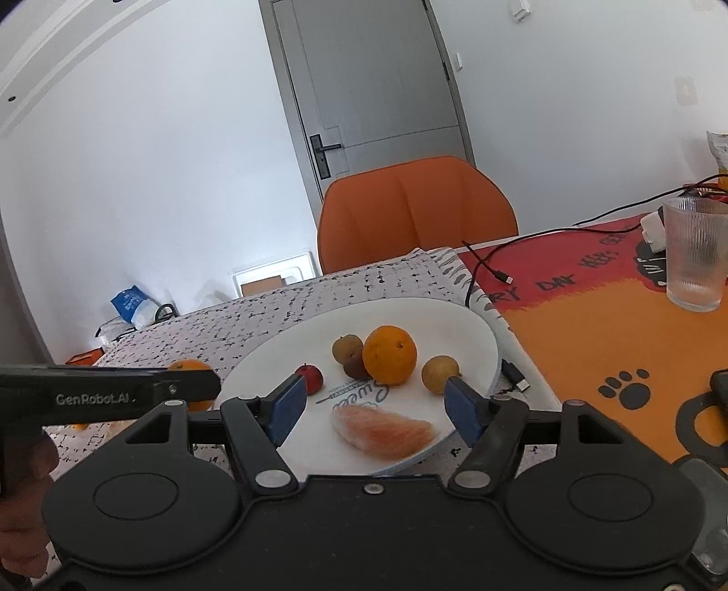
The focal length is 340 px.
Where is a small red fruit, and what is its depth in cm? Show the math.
Position in the image: (317, 376)
Edges: (303, 365), (318, 390)
Size in the image = sqrt((318 - 303)^2 + (390 - 365)^2) = 29 px
Real size ≈ 2.4 cm
Distance from the camera = focal length * real size / size in the image = 340 * 2.4 / 29 = 28.1 cm
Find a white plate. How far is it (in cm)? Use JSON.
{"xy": [441, 327], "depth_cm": 27.0}
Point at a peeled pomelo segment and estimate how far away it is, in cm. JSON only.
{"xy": [377, 438], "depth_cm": 17.6}
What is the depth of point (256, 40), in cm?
133.5
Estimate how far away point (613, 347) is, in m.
0.228
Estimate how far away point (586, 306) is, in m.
0.296
